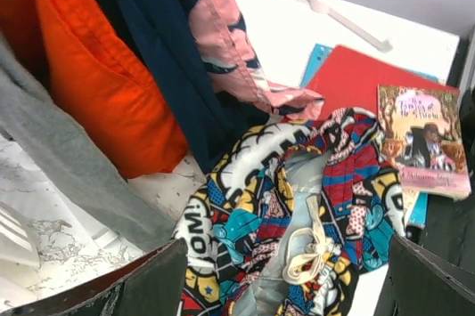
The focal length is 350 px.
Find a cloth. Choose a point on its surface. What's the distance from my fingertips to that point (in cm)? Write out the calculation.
Where the fingertips would meet: pixel (286, 245), depth ≈ 14.9 cm
Cloth: pixel (238, 269), depth ≈ 43.1 cm
Ahead = object depth − fingertip depth = 43.1 − 14.9 = 28.2 cm
Right of the fingertips ≈ -6.2 cm
Down from the fingertips ≈ 6.5 cm
Distance = √(ahead² + right² + down²) = √(28.2² + (-6.2)² + 6.5²) = 29.6 cm
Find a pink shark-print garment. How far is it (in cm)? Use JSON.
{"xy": [217, 22], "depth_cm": 33.4}
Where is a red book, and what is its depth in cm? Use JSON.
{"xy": [349, 77], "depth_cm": 60.0}
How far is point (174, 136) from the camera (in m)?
0.422
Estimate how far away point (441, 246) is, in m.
0.489
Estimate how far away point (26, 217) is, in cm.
48.6
